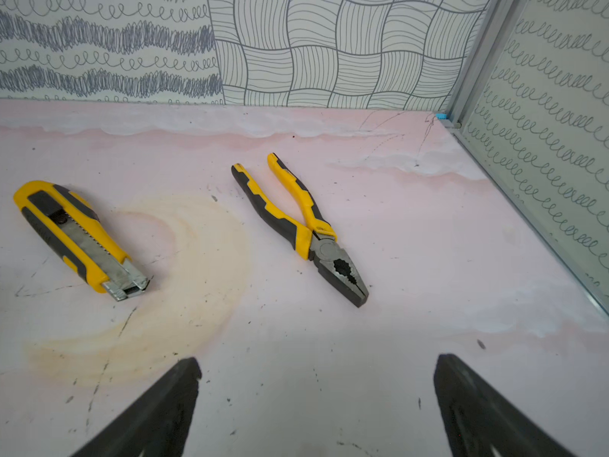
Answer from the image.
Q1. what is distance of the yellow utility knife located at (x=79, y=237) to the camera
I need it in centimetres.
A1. The camera is 19.8 cm from the yellow utility knife located at (x=79, y=237).

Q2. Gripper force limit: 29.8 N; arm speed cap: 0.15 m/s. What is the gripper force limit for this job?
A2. 29.8 N

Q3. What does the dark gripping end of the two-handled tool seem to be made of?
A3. It seems to be made of metal.

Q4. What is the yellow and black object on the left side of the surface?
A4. A utility knife

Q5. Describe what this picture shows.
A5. A yellow and black utility knife and a pair of pliers lie on a pale pink and white surface, with dark gripper fingers at the bottom edge and doodle-patterned panels behind.

